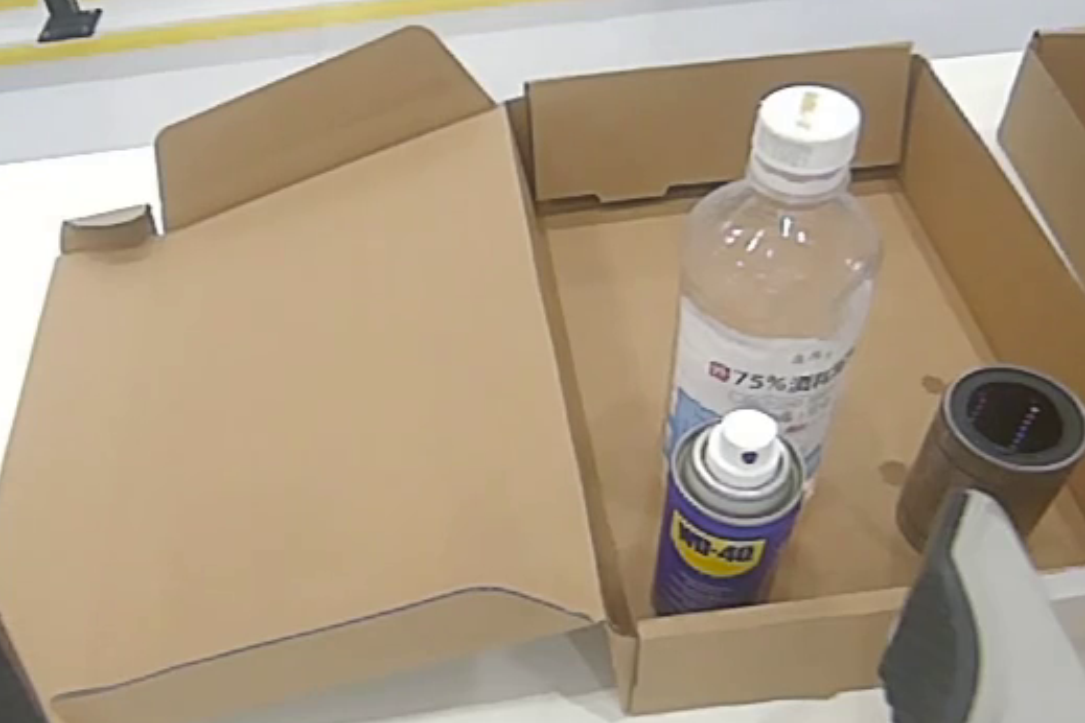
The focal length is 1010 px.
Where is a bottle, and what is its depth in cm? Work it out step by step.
Pixel: (780, 249)
Edge pixels: (683, 268), (870, 290)
Size in pixels = √((870 - 683)² + (290 - 268)²) = 188 px
True size ≈ 6.1 cm
Depth = focal length · true size / size in pixels = 1010 · 6.1 / 188 = 32.8 cm
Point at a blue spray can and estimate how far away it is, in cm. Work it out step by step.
Pixel: (734, 487)
Edge pixels: (666, 506), (792, 524)
Size in pixels = √((792 - 666)² + (524 - 506)²) = 127 px
True size ≈ 4.1 cm
Depth = focal length · true size / size in pixels = 1010 · 4.1 / 127 = 32.6 cm
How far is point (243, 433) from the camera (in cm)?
44.2
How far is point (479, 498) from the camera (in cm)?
37.4
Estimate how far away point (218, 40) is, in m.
2.30
